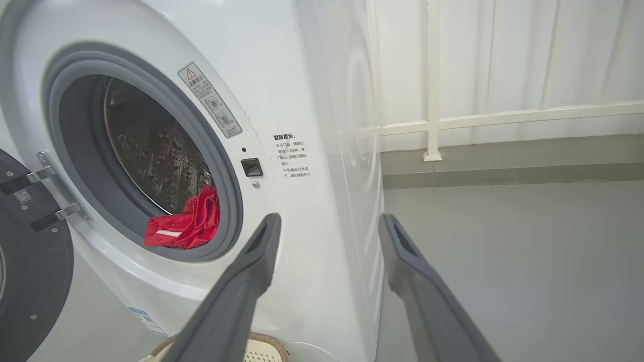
I need the actual distance from the spot at pixel 255,337 to the white railing at 503,117, not the on-screen one.
95.9 centimetres
how far away is the white railing at 503,117 from the camera in this shot
82.0 centimetres
The spot at pixel 160,63 — depth?
23.6 centimetres
Kindly provide the distance between the spot at pixel 524,70 and the spot at pixel 592,198.
44.3 centimetres
